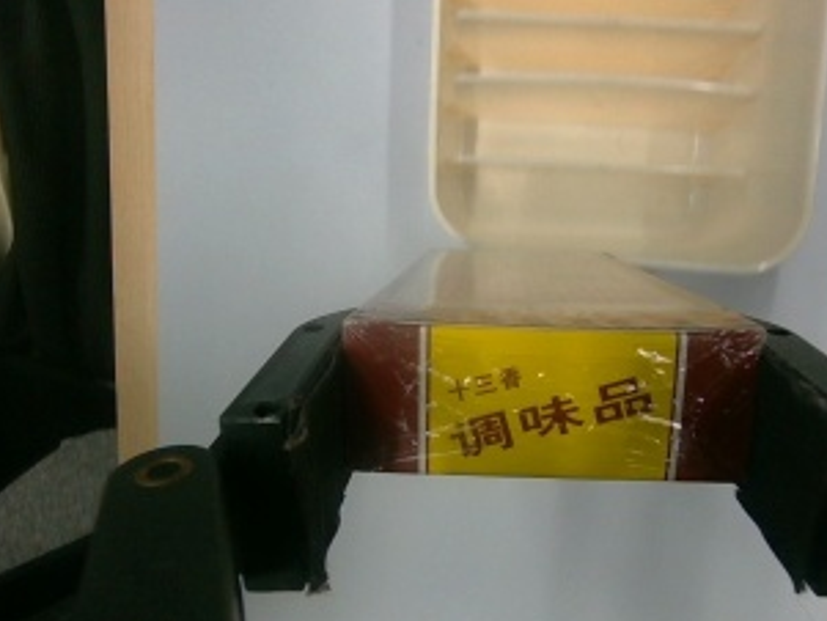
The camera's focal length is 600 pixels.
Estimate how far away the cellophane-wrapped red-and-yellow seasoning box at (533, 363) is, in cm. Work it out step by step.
True size ≈ 5.4 cm
Opposite edges: (346, 359), (753, 369)
Apparent size = √((753 - 346)² + (369 - 359)²) = 407 px
Depth = focal length · true size / apparent size = 600 · 5.4 / 407 = 8.0 cm
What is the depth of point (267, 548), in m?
0.071
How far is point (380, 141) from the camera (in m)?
0.302
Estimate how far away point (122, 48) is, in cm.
29.6
